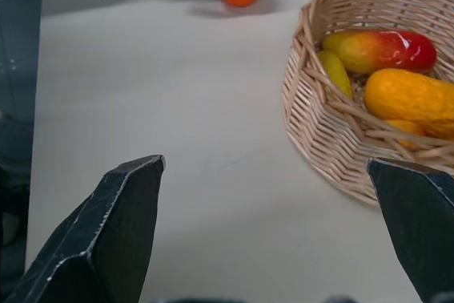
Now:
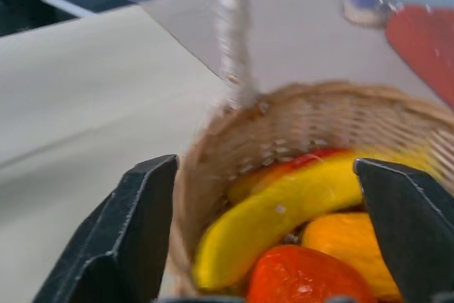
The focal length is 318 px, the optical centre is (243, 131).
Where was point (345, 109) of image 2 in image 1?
[435, 0]
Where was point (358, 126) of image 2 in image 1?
[439, 17]
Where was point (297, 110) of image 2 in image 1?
out of view
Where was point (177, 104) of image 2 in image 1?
out of view
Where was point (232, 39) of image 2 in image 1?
out of view
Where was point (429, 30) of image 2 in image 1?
out of view
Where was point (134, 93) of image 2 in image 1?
out of view
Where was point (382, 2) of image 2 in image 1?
out of view
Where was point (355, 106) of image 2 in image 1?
out of view
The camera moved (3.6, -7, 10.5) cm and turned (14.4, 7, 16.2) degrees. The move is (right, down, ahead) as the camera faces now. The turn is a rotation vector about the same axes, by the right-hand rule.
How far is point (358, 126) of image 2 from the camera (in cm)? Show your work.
Match in image 1: (439, 17)
Lens distortion: small
Without the rotation = (439, 17) rotated by (-14.4, -7, -16.2) degrees = (355, 66)
Parallax in y = 66 - 126 = -60 px
Pixels from centre = 66 - 131 = -65 px
Depth = (focal length * move down - pixels from centre * move ahead) / parallax = (318 * (-7) - (-65) * 10.5) / (-60) = (-2226 - (-682.5)) / (-60) = -1543.5 / (-60) = 25.7 cm
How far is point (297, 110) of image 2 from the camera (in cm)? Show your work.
Match in image 1: out of view, so can't triangulate
Depth by eye: about 24.1 cm
